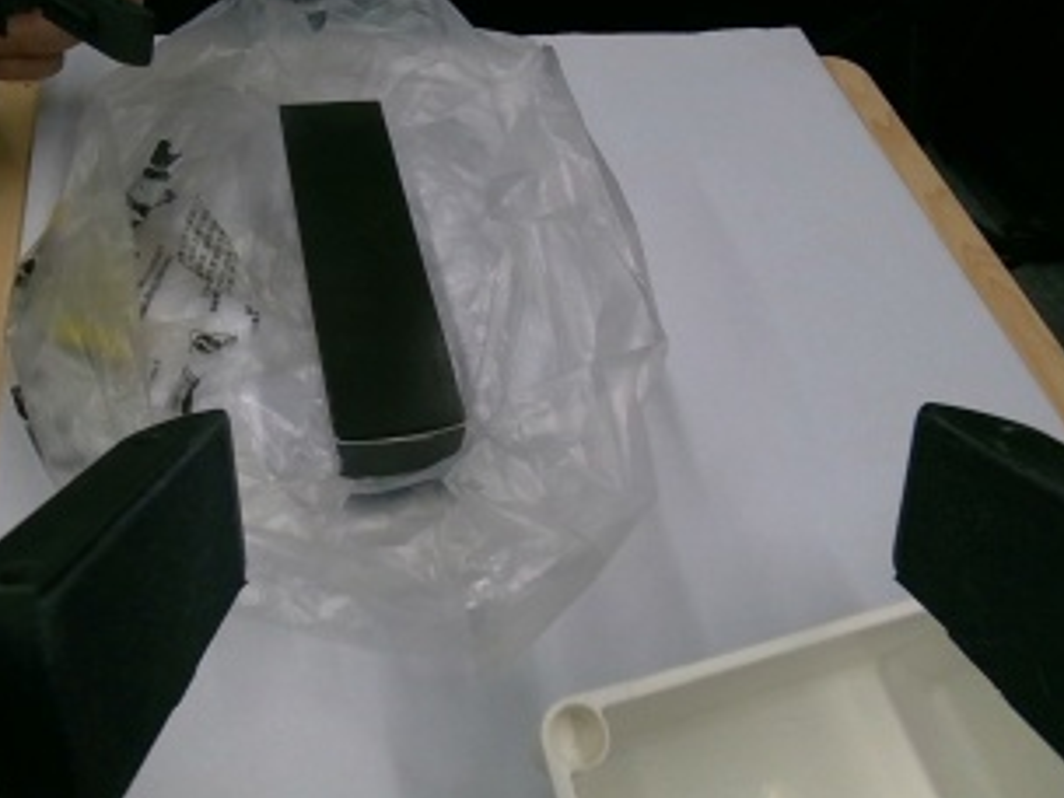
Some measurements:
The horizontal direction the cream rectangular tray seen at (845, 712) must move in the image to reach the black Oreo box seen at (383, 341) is left.
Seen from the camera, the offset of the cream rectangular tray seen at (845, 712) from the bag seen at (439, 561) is 0.16 meters to the right, 0.07 meters down and 0.06 meters forward.
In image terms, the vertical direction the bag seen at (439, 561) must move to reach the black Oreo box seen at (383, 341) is up.
